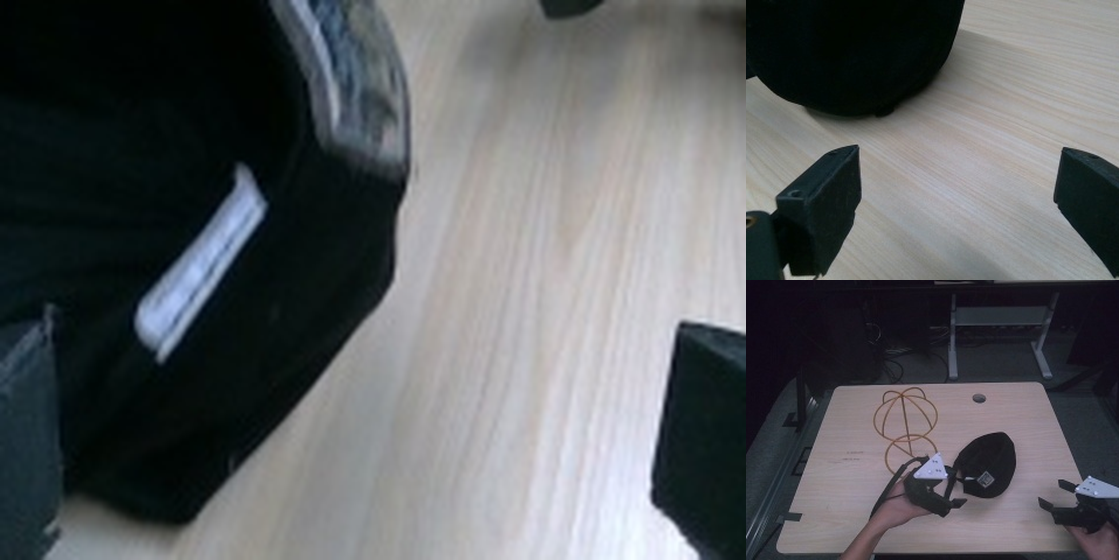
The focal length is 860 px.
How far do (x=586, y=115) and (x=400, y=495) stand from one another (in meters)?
0.176

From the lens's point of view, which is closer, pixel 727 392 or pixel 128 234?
pixel 727 392

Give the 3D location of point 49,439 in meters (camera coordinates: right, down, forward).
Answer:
(-0.035, 0.017, 0.090)

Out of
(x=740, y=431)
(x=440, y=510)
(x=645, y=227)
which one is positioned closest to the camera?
(x=740, y=431)

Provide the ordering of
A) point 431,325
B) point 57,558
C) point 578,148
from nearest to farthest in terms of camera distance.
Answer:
point 57,558
point 431,325
point 578,148

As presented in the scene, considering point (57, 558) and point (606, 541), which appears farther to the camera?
point (606, 541)

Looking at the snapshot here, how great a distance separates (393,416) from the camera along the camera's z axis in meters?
0.241

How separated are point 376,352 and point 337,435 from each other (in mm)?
31

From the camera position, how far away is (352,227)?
0.148 m

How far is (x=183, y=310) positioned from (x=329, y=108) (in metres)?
0.040

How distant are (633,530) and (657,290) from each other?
86 millimetres

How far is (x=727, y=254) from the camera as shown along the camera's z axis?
0.297m

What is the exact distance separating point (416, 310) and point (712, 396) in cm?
17.5

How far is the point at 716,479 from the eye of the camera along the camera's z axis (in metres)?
0.091

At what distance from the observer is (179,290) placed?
13.7cm

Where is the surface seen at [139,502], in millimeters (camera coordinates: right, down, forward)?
(-58, 56, 207)

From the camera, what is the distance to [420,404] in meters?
0.244

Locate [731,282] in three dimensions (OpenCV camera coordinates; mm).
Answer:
(114, 1, 288)

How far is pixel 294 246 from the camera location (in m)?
0.138

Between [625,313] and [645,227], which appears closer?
[625,313]

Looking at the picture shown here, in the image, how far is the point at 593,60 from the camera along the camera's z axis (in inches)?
14.03

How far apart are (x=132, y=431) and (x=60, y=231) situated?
0.413 feet

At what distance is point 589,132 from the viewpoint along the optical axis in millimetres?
328
